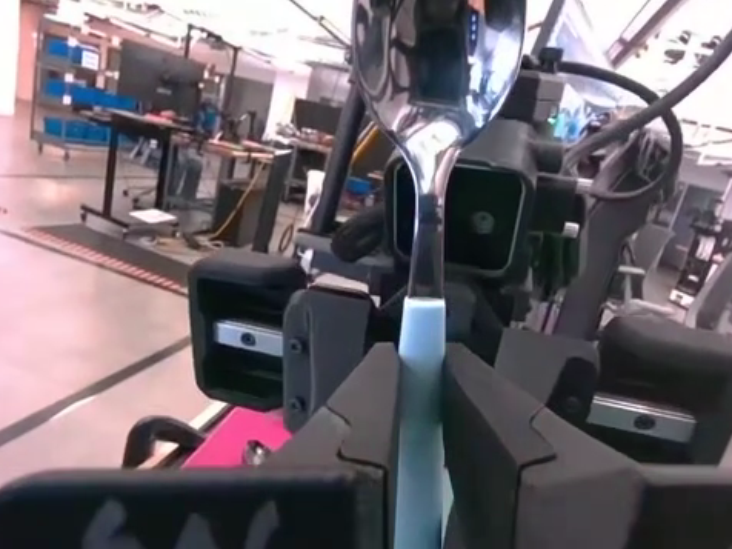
Q: Is the point at 475,236 in front of the point at 225,69, as seen from the camera? True or false?
A: true
Q: Is the point at 209,282 in front of the point at 454,29, as seen from the camera? True or false?
A: false
Q: Is the point at 29,491 in front of the point at 314,383, as seen from the camera? True or false?
A: true
Q: Tell me the distance from the viewpoint to the point at 199,368. (in millimeters) Answer in a sentence.
A: I'd estimate 200 millimetres.
